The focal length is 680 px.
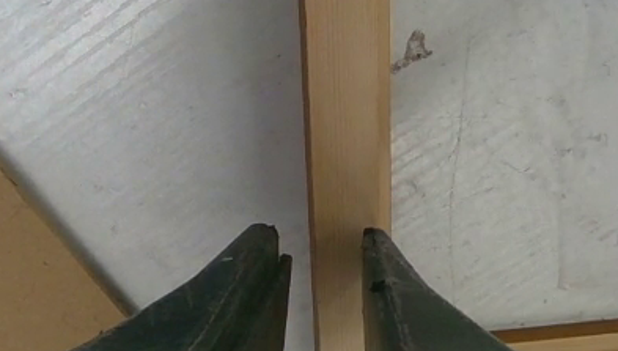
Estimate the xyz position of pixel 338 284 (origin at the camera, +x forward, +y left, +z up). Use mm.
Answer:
(162, -7, -26)

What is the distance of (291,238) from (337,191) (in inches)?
0.88

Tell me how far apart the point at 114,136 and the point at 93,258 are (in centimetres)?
3.2

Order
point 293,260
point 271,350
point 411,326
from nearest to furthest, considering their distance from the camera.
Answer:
point 411,326, point 271,350, point 293,260

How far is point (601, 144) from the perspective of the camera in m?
0.169

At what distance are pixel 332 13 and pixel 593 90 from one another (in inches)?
2.74

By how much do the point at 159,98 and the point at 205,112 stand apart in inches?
0.42

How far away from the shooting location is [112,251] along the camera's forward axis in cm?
16.8

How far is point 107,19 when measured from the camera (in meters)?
0.150

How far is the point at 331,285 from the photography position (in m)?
0.162

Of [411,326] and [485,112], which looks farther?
[485,112]

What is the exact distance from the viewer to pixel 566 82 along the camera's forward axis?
0.533ft

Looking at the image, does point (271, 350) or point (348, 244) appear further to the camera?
point (348, 244)

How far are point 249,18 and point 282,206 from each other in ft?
0.151

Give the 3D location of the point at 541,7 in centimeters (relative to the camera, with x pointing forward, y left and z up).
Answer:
(15.6, -5.5, 3.9)

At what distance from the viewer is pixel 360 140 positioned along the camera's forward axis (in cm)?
15.4

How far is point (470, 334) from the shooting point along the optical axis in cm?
8.6

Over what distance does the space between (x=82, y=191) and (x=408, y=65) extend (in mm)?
82

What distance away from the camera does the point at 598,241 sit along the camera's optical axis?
17.8 centimetres

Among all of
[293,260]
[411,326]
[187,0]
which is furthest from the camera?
[293,260]

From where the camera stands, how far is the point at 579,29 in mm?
158

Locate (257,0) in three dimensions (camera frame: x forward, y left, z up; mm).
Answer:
(150, 11, 39)

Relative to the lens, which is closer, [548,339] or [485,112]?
[485,112]
